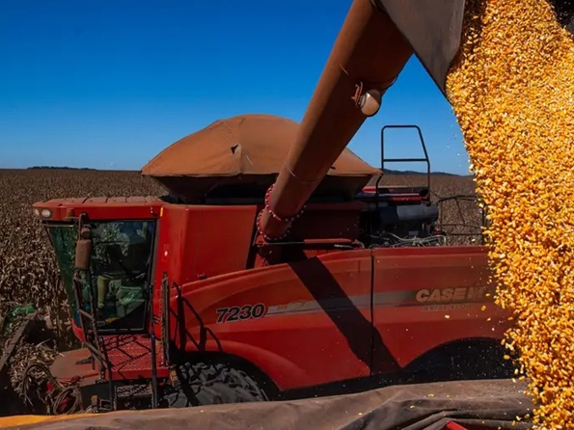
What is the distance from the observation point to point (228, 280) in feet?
13.0

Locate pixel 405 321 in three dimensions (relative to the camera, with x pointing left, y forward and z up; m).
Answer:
(-0.87, 4.13, -0.78)

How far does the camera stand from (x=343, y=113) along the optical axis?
2.67 meters

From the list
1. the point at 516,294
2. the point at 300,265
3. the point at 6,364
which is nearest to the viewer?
the point at 516,294

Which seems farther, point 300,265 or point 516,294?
point 300,265

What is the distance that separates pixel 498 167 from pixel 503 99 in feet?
0.94

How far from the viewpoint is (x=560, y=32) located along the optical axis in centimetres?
248

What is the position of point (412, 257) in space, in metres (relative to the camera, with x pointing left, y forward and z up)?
(-0.90, 4.10, -0.31)

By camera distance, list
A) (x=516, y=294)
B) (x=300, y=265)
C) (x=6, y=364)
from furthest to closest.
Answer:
(x=6, y=364), (x=300, y=265), (x=516, y=294)

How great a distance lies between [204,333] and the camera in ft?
13.0

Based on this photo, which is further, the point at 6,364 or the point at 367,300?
the point at 6,364

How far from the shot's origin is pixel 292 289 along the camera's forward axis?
3995mm

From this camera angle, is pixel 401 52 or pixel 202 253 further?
pixel 202 253

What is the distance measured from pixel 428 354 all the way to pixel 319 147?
7.14 feet

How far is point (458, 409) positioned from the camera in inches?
97.6

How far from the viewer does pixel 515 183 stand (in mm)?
2246

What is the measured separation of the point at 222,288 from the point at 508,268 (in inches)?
85.4

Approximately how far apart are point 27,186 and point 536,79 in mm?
37380

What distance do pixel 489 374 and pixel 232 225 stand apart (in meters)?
2.36

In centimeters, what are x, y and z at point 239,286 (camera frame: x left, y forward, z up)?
(33, 396, -50)

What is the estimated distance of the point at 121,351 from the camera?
13.8ft

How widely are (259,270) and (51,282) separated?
6.72 m

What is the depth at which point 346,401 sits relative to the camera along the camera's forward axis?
2.54 m
